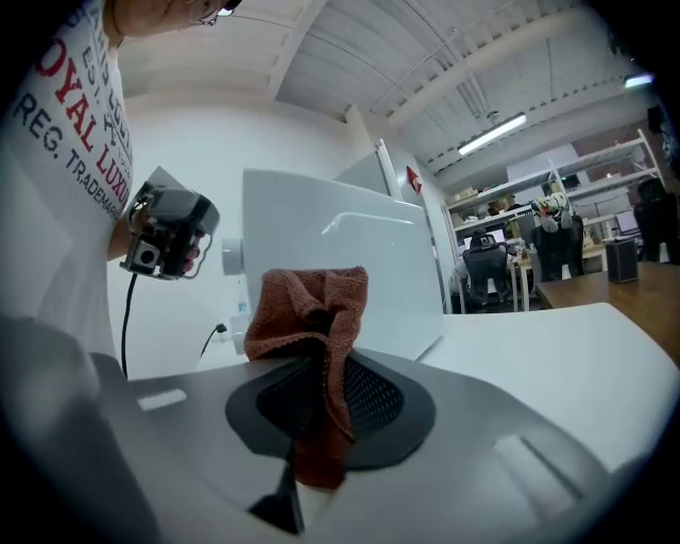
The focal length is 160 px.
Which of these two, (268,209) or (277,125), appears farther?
(277,125)

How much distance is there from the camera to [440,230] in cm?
223.4

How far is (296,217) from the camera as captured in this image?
139 mm

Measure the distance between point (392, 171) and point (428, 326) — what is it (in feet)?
2.097

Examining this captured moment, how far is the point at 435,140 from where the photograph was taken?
206.5 cm

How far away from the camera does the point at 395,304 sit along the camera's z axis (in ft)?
0.620

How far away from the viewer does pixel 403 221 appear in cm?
22.4

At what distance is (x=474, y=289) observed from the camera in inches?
60.27

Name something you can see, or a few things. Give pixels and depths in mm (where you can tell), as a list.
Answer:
- cloth (310,306)
- microwave (340,259): 152 mm

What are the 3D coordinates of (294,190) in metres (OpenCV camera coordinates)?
(-0.041, -0.073, 0.140)

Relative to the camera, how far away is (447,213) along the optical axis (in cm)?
241.5

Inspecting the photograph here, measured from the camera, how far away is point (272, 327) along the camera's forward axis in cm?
9.8

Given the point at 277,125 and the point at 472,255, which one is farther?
the point at 472,255

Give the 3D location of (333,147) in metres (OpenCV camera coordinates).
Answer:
(-0.054, -1.210, 1.380)

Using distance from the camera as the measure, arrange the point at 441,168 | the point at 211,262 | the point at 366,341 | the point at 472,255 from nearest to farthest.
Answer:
the point at 366,341, the point at 211,262, the point at 472,255, the point at 441,168

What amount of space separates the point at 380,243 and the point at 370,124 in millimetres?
2032

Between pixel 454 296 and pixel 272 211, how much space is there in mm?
2709

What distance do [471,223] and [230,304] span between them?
332.3 centimetres
